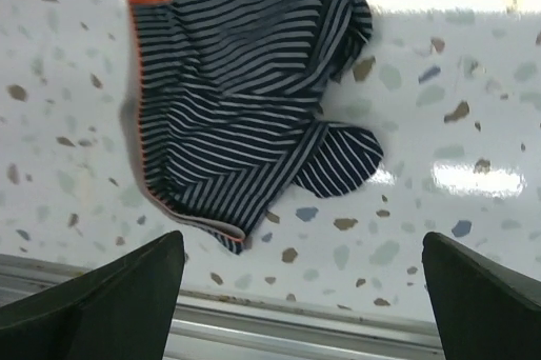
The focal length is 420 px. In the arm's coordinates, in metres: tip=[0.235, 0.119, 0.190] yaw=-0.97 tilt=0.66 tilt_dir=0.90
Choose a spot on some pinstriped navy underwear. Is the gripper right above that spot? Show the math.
Pinstriped navy underwear: at (249, 18)
Spot straight below the gripper: (354, 165)
Offset right in the picture: about -0.073 m
Offset up in the picture: about 0.101 m
Picture right, in the arm's axes = (cos(yaw), sin(yaw)) = (cos(-0.97), sin(-0.97)) = (0.565, -0.825)
Picture up, in the arm's axes = (-sin(yaw), cos(yaw)) = (0.825, 0.565)
Move = offset right * picture right + offset up * picture up = -0.073 * (0.565, -0.825) + 0.101 * (0.825, 0.565) = (0.042, 0.117) m
New position = tip + move = (0.235, 0.119) + (0.042, 0.117) = (0.277, 0.236) m
Distance to move = sqrt(0.042^2 + 0.117^2) = 0.124 m
Lined up (within 0.02 m)? 0.124 >= 0.02, so no
